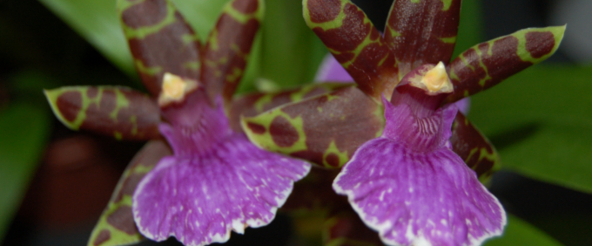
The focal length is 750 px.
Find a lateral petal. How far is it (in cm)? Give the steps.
Position in the image: (106, 111)
Edges: (47, 99), (159, 121)
Apparent span = sqrt((159 - 47)^2 + (121 - 99)^2) = 114 px
Real span ≈ 2.4 cm
Depth = focal length * real span / apparent span = 750 * 2.4 / 114 = 15.8 cm
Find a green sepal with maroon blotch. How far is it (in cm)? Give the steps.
Position in the image: (319, 126)
Edges: (248, 135), (384, 119)
Apparent span = sqrt((384 - 248)^2 + (135 - 119)^2) = 137 px
Real span ≈ 2.6 cm
Depth = focal length * real span / apparent span = 750 * 2.6 / 137 = 14.2 cm
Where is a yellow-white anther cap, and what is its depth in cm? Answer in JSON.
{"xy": [435, 80], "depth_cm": 13.4}
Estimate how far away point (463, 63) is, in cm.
14.1
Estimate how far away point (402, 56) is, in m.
0.145
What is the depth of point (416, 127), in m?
0.138
